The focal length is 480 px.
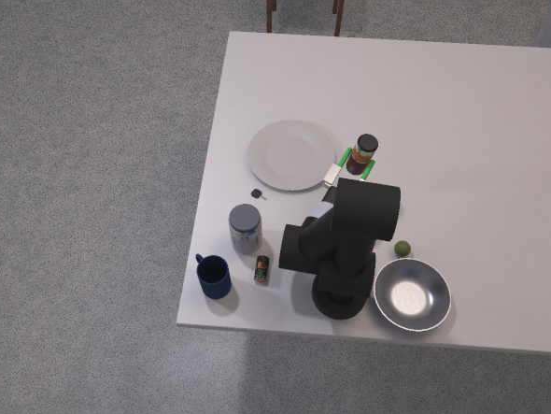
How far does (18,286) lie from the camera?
2.064 meters

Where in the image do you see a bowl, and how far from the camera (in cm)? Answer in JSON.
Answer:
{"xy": [412, 294], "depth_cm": 122.2}

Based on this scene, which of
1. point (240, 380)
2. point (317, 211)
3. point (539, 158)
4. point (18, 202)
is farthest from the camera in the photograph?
point (18, 202)

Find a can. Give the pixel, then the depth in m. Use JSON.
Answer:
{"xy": [361, 154], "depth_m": 1.196}

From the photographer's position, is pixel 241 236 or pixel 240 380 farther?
pixel 240 380

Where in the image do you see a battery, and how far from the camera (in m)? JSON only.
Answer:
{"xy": [261, 268], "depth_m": 1.225}

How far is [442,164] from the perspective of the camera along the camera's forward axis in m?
1.437

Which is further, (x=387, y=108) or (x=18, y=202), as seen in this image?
(x=18, y=202)

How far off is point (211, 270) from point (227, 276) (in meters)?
0.100

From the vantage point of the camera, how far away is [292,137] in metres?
1.481

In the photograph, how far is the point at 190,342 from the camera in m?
1.946

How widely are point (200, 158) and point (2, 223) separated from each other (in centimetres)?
96.9

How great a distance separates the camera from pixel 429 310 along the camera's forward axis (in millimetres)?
1197

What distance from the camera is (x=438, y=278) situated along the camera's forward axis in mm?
1214

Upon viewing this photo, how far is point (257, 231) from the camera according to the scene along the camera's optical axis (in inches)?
47.00

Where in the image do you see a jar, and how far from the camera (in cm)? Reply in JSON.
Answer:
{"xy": [246, 228], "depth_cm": 117.0}

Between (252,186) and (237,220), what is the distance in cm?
23.2

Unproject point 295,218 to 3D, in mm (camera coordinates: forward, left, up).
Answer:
(1339, -56, -31)

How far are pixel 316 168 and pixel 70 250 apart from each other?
1.315 metres

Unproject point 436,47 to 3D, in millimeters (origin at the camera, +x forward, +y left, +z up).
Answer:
(1700, -570, 565)

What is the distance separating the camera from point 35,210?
2.259 m
